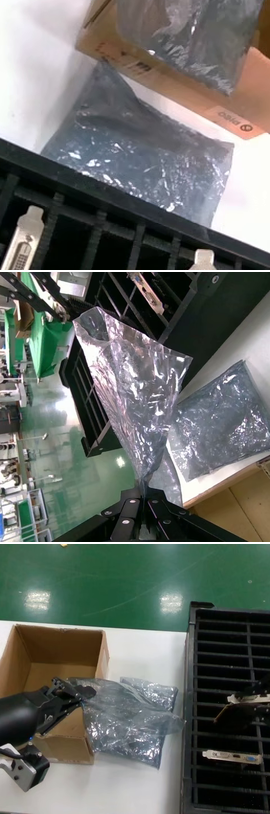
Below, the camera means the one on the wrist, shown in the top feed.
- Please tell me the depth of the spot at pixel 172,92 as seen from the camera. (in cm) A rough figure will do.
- 58 centimetres
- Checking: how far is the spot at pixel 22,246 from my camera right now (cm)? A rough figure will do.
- 29 centimetres
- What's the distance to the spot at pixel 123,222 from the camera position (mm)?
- 363 millimetres
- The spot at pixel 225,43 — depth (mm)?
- 314 millimetres
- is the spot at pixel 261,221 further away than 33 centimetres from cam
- yes
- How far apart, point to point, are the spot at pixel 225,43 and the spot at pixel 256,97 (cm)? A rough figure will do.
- 24 centimetres
